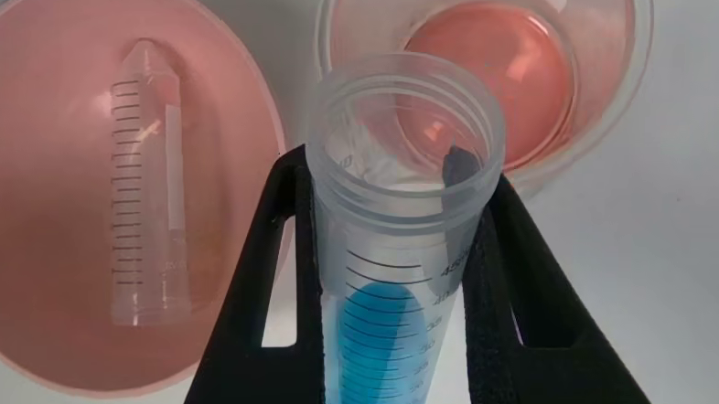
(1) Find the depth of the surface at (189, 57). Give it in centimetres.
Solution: 24.2 cm
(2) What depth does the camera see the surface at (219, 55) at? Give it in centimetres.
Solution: 21.9 cm
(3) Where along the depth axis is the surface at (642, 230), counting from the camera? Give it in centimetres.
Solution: 24.0 cm
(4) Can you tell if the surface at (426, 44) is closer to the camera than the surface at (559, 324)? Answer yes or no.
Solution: No
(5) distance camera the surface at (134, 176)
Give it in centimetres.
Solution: 22.7 cm
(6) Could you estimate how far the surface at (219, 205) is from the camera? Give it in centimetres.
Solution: 26.2 cm
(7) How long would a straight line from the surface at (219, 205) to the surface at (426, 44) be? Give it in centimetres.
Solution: 11.4 cm
